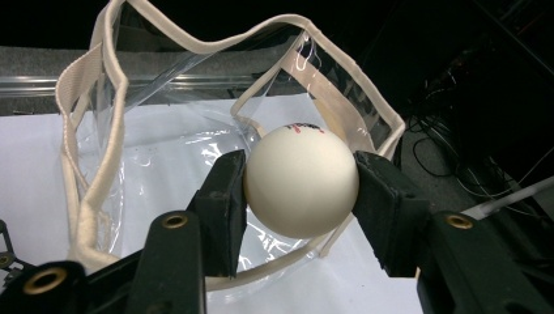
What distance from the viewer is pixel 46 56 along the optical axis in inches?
43.43

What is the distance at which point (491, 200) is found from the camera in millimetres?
1445

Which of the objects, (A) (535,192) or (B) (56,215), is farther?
(A) (535,192)

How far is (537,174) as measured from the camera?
4.410ft

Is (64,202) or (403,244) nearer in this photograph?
(403,244)

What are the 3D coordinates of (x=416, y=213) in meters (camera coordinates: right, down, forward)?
(0.033, 0.014, 0.067)

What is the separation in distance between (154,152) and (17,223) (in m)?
0.144

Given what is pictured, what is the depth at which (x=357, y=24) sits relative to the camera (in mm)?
1314

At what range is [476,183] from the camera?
1512 mm

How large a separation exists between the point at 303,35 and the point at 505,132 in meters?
1.368

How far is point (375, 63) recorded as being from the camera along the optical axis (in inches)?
56.83

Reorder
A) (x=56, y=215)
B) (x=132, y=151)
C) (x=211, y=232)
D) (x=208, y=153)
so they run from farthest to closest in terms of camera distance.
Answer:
(x=208, y=153)
(x=132, y=151)
(x=56, y=215)
(x=211, y=232)

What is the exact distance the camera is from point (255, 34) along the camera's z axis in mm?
278

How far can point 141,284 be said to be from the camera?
4.8 centimetres

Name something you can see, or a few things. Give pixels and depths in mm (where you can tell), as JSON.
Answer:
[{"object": "white ball", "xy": [301, 178], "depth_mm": 72}, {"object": "clear bag", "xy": [162, 149]}]

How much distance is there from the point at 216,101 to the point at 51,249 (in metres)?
0.264

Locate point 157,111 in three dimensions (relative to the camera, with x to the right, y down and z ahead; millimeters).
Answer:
(-161, -60, 383)

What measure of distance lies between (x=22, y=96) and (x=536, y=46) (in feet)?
7.127
